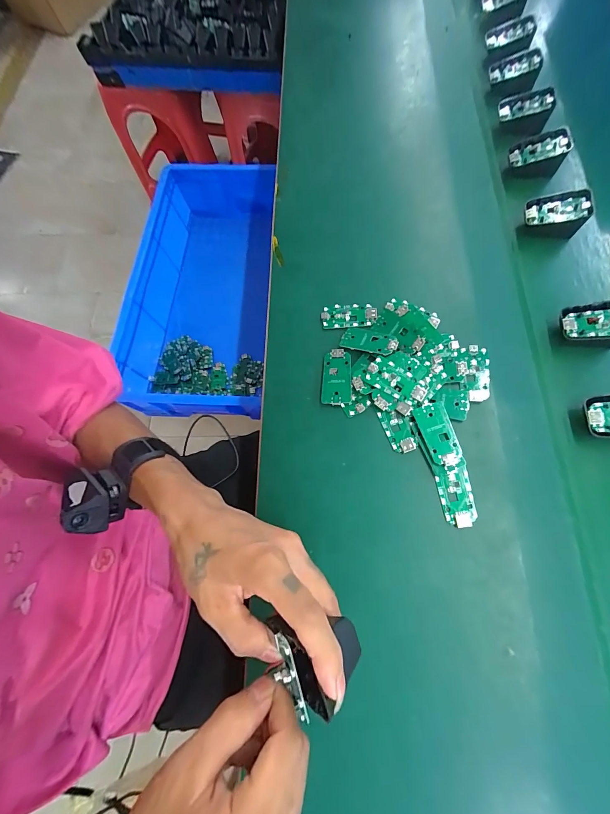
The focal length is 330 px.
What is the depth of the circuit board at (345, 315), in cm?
38.4
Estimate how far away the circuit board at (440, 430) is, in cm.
32.7
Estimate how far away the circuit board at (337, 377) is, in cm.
35.7
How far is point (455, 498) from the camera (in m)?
0.307
